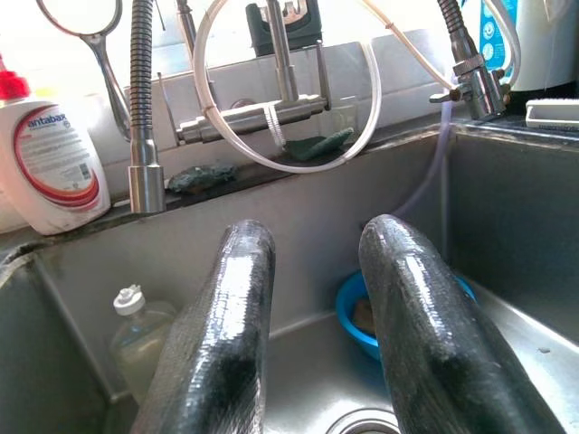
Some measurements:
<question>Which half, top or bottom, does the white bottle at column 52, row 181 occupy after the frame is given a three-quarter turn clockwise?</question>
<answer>bottom</answer>
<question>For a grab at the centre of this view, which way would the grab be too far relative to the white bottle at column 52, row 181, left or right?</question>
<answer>right</answer>
